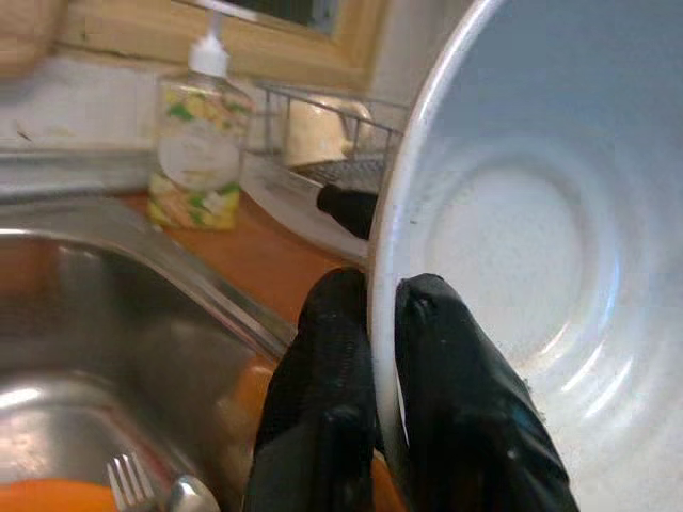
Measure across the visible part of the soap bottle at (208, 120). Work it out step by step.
True size ≈ 7.0 cm
Edge pixels: (158, 116), (247, 124)
Size in the image = √((247 - 158)² + (124 - 116)²) = 89 px
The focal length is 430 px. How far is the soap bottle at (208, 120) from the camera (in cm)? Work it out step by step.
Depth = focal length × true size / size in the image = 430 × 7.0 / 89 = 33.8 cm
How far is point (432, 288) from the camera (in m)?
0.079
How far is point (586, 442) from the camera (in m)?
0.138
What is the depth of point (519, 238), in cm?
13.2
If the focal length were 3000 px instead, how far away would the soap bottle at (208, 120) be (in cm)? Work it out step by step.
Depth = focal length × true size / size in the image = 3000 × 7.0 / 89 = 236.0 cm
